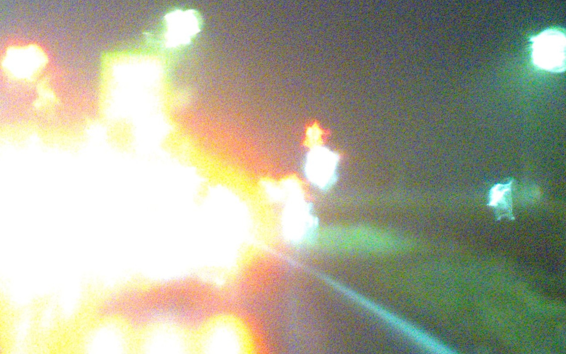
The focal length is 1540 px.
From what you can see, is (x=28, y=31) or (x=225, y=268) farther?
(x=28, y=31)

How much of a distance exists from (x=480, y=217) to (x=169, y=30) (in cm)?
1701

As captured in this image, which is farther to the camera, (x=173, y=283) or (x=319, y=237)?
(x=319, y=237)

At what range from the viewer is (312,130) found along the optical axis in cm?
7045

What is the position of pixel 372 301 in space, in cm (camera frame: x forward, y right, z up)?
(1754, 101, -141)

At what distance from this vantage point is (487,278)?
21824 mm

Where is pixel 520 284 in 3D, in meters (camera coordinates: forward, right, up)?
(20.53, 3.17, -1.42)

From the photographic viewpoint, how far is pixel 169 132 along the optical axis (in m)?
67.9

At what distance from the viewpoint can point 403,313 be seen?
1616 cm

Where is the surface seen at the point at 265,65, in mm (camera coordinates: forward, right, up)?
(68012, -769, 4875)

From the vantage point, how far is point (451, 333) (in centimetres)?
1496

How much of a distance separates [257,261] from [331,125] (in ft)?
176

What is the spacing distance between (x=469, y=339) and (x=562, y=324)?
55.3 inches

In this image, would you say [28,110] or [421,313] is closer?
[421,313]

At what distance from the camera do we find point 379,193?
230 feet

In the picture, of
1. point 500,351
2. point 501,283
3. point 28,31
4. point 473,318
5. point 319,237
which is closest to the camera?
point 500,351

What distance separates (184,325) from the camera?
1665 centimetres

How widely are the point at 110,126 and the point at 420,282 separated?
47263 mm

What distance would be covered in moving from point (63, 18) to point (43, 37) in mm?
1197

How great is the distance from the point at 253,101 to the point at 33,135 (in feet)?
32.0

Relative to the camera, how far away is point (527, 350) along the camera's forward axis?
43.1ft

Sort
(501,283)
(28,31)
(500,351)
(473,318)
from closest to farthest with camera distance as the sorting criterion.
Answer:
1. (500,351)
2. (473,318)
3. (501,283)
4. (28,31)

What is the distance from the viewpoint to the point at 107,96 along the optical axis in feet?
221
